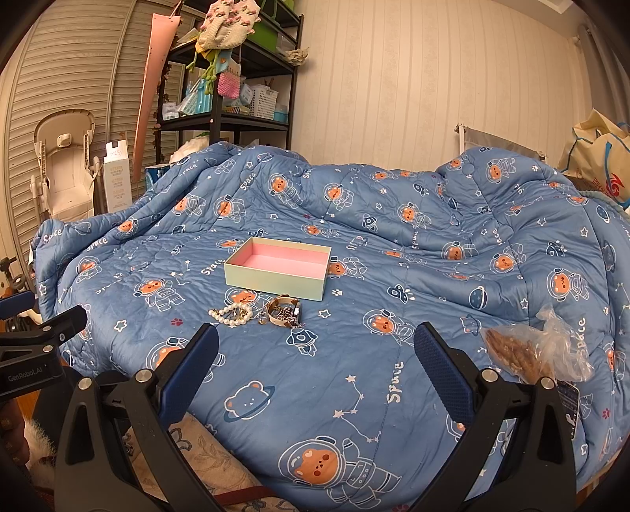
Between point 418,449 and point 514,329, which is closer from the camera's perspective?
point 418,449

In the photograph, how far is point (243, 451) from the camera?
190mm

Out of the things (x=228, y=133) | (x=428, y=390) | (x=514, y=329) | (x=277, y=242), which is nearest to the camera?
(x=428, y=390)

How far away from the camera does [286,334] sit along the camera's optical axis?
0.364 m

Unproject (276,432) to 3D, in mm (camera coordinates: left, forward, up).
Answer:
(42, 212, -196)

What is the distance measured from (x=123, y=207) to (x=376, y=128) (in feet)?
4.891

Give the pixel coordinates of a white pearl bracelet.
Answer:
(231,315)

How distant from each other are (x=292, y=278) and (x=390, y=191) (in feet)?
1.750

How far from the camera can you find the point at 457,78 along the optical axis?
41.09 inches

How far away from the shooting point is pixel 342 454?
191 mm

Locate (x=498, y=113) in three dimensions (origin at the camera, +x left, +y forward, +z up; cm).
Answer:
(-118.7, 102.1, 91.0)

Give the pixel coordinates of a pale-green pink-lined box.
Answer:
(278, 268)

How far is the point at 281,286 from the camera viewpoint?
45.3 centimetres

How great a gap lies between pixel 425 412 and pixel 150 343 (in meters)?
0.400

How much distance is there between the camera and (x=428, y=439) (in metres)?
0.202

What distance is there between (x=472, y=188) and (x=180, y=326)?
3.073ft

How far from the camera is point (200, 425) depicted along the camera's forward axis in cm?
19.5

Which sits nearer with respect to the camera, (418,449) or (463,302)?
(418,449)

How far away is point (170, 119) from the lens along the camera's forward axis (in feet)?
3.223
